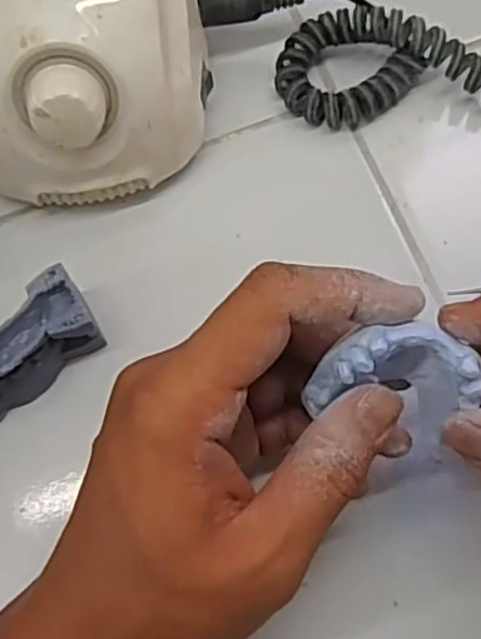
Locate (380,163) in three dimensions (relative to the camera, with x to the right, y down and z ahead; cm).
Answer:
(6.3, -6.9, 32.6)

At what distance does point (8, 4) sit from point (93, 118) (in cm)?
4.8

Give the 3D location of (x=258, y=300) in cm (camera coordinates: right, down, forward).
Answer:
(0.5, -0.5, 20.6)

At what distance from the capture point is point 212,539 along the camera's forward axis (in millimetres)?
203

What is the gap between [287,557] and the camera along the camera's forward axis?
0.667ft

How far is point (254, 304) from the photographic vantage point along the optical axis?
0.677ft

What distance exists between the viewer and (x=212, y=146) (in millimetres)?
331

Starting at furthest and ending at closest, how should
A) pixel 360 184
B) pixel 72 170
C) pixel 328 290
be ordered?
pixel 360 184 > pixel 72 170 > pixel 328 290

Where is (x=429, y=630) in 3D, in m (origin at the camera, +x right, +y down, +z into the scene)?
(0.071, 0.118, 0.259)

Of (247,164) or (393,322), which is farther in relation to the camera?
(247,164)

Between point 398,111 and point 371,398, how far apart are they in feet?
0.542

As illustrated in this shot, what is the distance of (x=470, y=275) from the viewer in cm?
30.6

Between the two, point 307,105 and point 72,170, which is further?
point 307,105

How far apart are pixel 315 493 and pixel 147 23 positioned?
0.604 feet

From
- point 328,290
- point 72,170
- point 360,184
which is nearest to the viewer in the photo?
point 328,290

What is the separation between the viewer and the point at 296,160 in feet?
1.071

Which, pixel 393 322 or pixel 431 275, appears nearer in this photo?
pixel 393 322

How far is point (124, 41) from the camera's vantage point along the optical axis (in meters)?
0.273

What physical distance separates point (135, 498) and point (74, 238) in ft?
0.496

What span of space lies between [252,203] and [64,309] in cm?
9.7

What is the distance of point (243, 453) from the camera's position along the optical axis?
25.3 cm

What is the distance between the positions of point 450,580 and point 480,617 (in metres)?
0.017

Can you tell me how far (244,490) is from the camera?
221 millimetres
